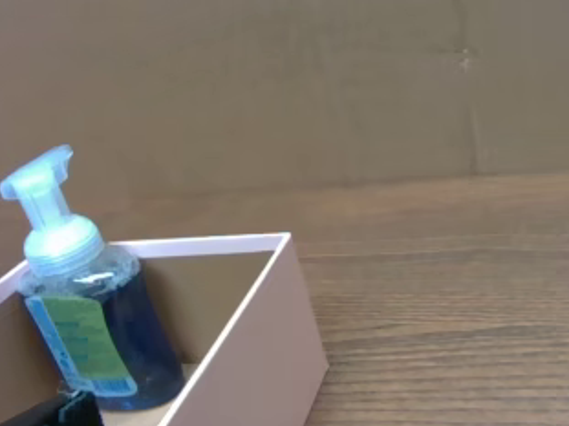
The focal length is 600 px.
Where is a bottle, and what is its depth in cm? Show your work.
Pixel: (81, 286)
Edge pixels: (22, 167), (145, 406)
Size in pixels = sqrt((145 - 22)**2 + (406 - 167)**2) = 269 px
Physical size ~ 16.8 cm
Distance from the camera = focal length * physical size / size in pixels = 600 * 16.8 / 269 = 37.5 cm
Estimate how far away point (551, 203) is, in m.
0.547
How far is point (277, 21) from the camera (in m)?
0.608
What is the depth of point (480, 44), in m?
0.570
